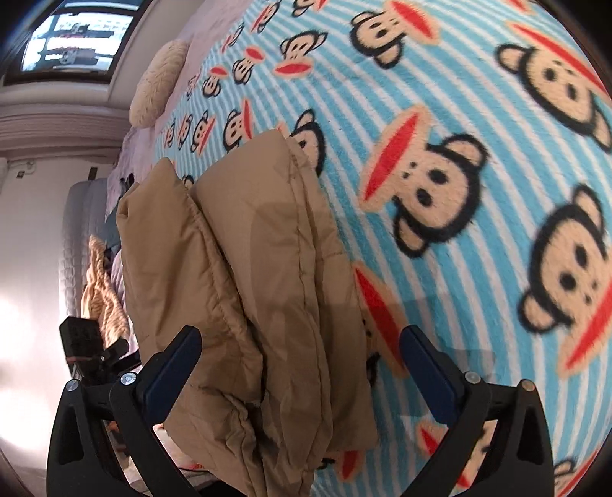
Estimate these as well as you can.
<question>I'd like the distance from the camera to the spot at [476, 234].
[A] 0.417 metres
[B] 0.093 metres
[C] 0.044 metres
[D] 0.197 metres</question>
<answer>B</answer>
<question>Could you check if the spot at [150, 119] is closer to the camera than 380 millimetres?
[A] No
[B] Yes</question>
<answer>A</answer>
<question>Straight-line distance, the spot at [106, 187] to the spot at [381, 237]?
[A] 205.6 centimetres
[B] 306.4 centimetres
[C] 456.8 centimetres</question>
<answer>A</answer>
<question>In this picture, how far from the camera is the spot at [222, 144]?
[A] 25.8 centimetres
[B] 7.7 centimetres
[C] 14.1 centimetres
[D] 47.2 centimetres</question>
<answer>A</answer>
